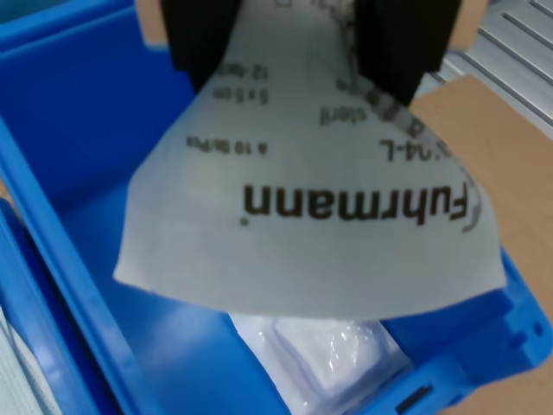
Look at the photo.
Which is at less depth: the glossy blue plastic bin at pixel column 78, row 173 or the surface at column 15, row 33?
The surface at column 15, row 33.
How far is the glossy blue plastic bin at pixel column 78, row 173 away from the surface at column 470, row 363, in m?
0.238 metres.
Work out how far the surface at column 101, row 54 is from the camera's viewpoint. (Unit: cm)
26.7 centimetres.
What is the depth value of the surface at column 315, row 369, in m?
0.273 metres.
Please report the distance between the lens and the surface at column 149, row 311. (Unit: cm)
30.5 centimetres.
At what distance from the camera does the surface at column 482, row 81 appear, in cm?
45.6 centimetres.
